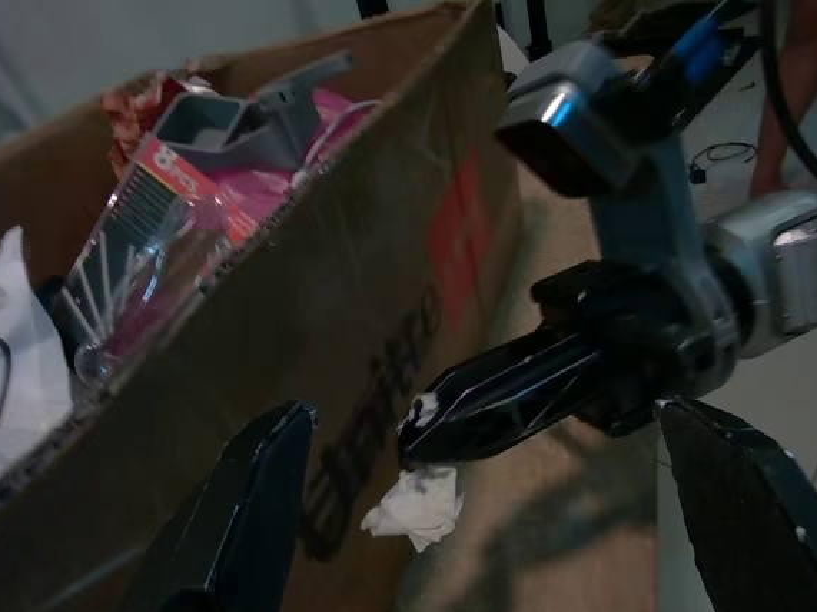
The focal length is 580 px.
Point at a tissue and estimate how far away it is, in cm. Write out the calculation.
Position in the image: (417, 504)
Edge pixels: (387, 492), (459, 517)
Span in pixels = sqrt((459 - 387)^2 + (517 - 492)^2) = 76 px
Physical span: about 2.4 cm
Distance from the camera = focal length * physical span / span in pixels = 580 * 2.4 / 76 = 18.3 cm
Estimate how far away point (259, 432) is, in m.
0.09
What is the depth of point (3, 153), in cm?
36.9
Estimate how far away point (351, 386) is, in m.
0.20
